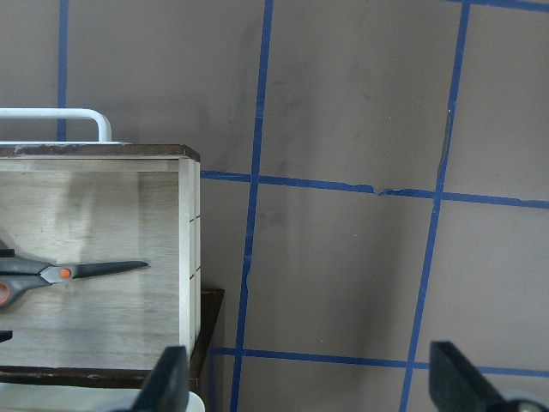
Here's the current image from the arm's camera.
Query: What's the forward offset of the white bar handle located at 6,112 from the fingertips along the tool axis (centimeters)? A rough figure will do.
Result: 21
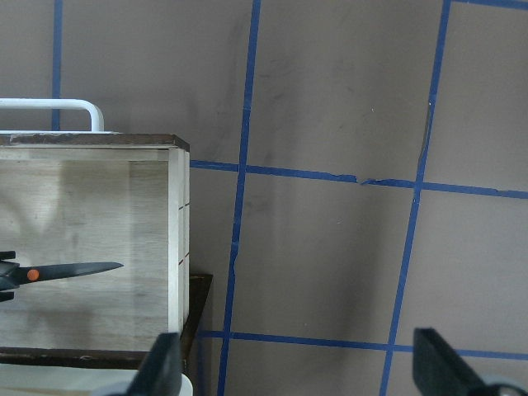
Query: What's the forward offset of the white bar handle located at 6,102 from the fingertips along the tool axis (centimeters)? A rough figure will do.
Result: 21
